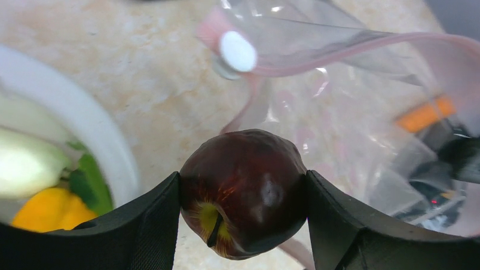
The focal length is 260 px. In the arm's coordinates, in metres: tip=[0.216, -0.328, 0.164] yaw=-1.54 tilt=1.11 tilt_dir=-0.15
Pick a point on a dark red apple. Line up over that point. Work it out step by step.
Dark red apple: pixel (244, 201)
Going straight down, the gripper lands at: (246, 176)
Offset right in the picture ≈ -0.011 m
Offset up in the picture ≈ -0.014 m
Picture right, in the arm's axes = (cos(yaw), sin(yaw)) = (cos(-1.54), sin(-1.54)) = (0.031, -1.000)
Picture up, in the arm's axes = (-sin(yaw), cos(yaw)) = (1.000, 0.031)
Move = offset right × picture right + offset up × picture up = -0.011 × (0.031, -1.000) + (-0.014) × (1.000, 0.031) = (-0.014, 0.011) m
Target = tip + move = (0.216, -0.328) + (-0.014, 0.011) = (0.202, -0.317) m
Length of the move = √((-0.014)² + 0.011²) = 0.018 m
Lined up to begin with (within 0.02 m)? 0.018 < 0.02, so yes
